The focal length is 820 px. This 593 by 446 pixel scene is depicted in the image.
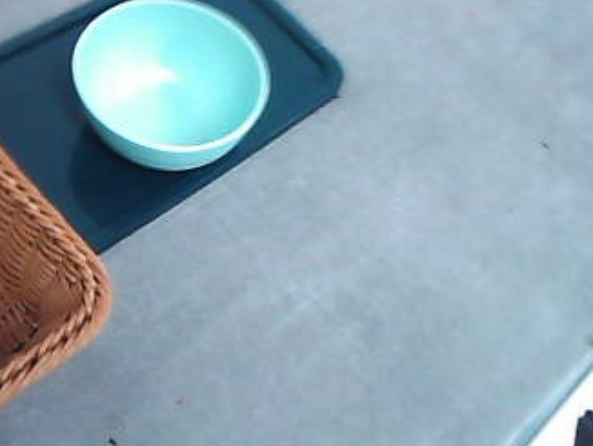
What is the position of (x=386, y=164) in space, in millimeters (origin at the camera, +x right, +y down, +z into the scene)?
(65, -42, 595)

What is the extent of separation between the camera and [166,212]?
532 mm

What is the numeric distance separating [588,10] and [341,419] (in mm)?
451

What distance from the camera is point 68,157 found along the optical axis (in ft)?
1.747

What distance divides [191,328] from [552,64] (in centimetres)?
38.6

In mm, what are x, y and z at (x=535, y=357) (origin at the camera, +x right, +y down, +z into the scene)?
(156, 88, 542)

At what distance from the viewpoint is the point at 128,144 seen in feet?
1.645

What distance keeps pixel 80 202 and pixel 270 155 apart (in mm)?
135

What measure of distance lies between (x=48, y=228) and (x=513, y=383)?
30.2cm

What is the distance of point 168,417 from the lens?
1.520 ft

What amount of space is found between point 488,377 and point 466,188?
0.474 feet

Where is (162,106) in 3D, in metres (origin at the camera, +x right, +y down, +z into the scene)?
(-0.092, -0.080, 0.567)

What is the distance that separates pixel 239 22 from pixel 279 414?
0.304 meters

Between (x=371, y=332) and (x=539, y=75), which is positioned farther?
(x=539, y=75)

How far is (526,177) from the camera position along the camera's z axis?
0.620 meters

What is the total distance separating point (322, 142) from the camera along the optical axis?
0.592 m

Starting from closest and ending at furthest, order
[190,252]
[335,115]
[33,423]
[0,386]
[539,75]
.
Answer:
1. [0,386]
2. [33,423]
3. [190,252]
4. [335,115]
5. [539,75]

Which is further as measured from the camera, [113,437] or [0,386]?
[113,437]

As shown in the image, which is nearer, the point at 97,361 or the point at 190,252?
the point at 97,361

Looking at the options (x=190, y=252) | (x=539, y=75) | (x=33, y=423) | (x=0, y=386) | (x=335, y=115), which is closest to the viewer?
(x=0, y=386)

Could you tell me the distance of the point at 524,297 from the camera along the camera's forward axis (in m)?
0.564

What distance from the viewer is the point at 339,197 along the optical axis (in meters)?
0.570

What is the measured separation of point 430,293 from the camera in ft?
1.797
